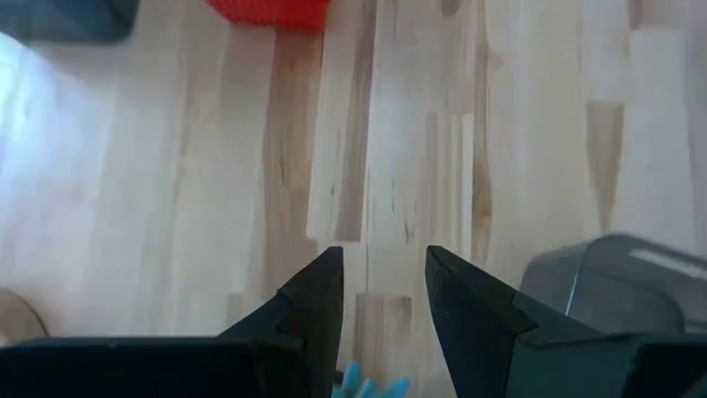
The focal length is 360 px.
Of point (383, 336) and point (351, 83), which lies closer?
point (383, 336)

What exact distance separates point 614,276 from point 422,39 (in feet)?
0.811

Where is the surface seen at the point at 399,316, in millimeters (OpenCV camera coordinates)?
(33, 87, 274)

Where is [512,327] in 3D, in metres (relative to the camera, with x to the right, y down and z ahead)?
(0.027, 0.022, 0.061)

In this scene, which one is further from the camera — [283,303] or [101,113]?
[101,113]

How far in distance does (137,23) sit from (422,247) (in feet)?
1.036

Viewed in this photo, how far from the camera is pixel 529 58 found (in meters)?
0.303

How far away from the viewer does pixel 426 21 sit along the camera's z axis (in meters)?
0.310

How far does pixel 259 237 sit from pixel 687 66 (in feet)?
1.257

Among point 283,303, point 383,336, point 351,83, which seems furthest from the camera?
point 351,83

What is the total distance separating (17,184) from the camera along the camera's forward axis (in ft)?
0.967

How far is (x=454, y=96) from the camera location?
0.299 m

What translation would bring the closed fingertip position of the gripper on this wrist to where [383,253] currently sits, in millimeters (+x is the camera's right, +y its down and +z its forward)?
(12, 21, 171)

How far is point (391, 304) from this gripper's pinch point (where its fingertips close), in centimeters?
17.7

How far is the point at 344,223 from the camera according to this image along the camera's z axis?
28.5 centimetres

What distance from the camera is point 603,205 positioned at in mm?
283

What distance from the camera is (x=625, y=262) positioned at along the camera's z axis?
0.271 m

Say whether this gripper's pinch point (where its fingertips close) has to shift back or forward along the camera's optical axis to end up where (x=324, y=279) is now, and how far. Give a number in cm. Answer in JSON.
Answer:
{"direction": "back", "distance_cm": 3.0}

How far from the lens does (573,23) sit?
0.307 metres

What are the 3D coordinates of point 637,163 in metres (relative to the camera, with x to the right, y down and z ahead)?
(0.229, -0.032, 0.287)

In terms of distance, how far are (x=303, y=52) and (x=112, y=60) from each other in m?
0.168

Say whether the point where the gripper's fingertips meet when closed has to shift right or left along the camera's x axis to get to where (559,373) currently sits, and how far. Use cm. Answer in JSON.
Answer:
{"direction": "right", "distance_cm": 1.8}

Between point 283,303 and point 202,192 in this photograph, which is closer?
point 283,303

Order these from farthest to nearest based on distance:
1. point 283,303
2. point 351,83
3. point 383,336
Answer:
point 351,83
point 383,336
point 283,303

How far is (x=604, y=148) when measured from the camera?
0.290 meters

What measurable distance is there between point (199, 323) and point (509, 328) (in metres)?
0.270

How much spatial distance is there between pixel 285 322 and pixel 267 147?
25.1cm
